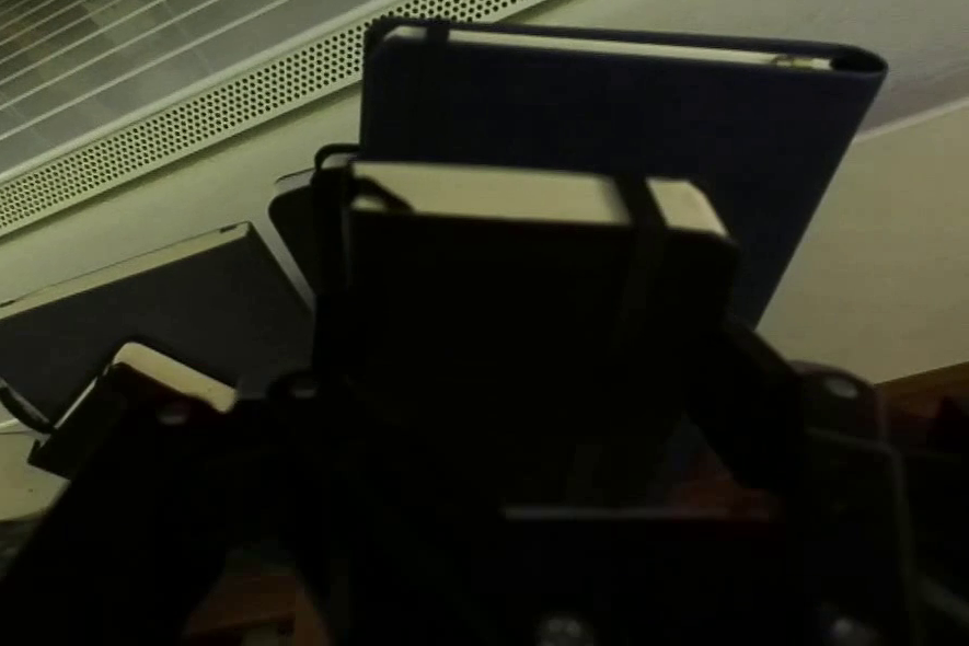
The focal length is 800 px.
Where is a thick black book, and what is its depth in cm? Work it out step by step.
Pixel: (728, 113)
Edges: (414, 20), (822, 193)
Size in pixels = sqrt((822 - 414)**2 + (193 - 20)**2) = 443 px
Physical size ~ 13.3 cm
Distance from the camera = focal length * physical size / size in pixels = 800 * 13.3 / 443 = 24.0 cm
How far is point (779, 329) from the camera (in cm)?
33.7
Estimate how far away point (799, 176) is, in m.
0.236
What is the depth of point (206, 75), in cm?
48.2
